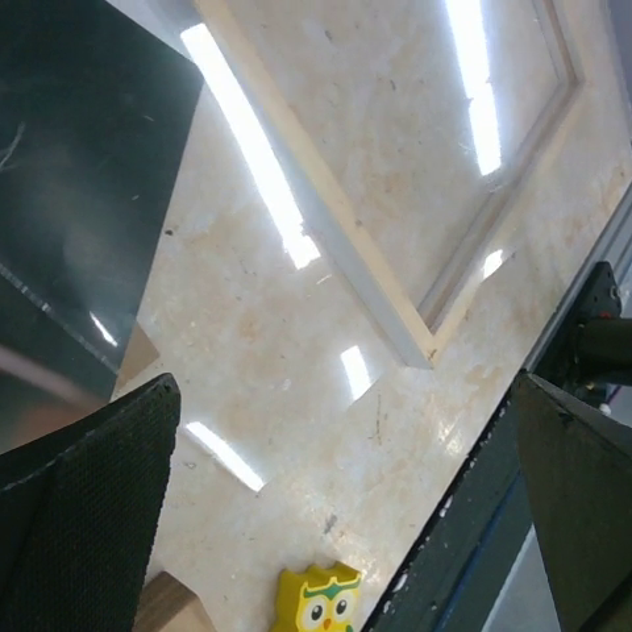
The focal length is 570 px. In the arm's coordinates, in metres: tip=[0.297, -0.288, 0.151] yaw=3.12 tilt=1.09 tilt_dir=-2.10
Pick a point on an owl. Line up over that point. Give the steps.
Owl: at (315, 599)
Going straight down, the gripper lands at: (136, 363)
Error right in the picture ≈ 0.098 m
Error up in the picture ≈ -0.132 m
Picture right, in the arm's axes = (cos(yaw), sin(yaw)) = (cos(3.12), sin(3.12)) = (-1.000, 0.022)
Picture up, in the arm's axes = (-sin(yaw), cos(yaw)) = (-0.022, -1.000)
Move = error right * picture right + error up * picture up = 0.098 * (-1.000, 0.022) + (-0.132) * (-0.022, -1.000) = (-0.095, 0.134) m
New position = tip + move = (0.297, -0.288) + (-0.095, 0.134) = (0.202, -0.154) m
Length of the move = sqrt((-0.095)^2 + 0.134^2) = 0.164 m
Lined up before moving (within 0.02 m)? 0.164 >= 0.02, so no
